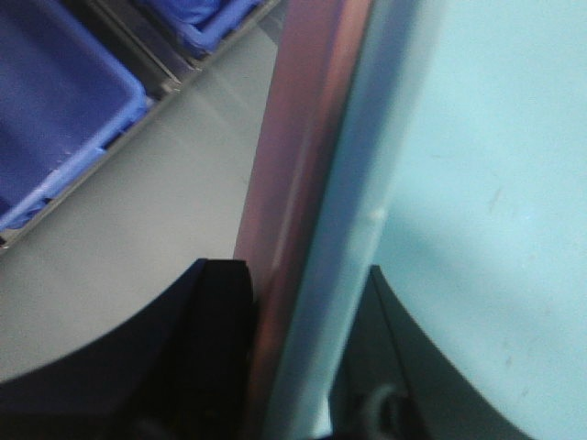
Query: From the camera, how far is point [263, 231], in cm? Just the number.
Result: 11.5
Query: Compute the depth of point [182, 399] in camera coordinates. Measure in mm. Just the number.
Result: 73
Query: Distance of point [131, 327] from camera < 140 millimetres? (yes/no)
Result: Yes.
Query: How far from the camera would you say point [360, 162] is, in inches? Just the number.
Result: 2.9
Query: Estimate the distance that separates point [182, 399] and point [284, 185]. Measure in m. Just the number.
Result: 0.046
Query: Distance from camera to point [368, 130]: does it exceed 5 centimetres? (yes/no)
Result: Yes.
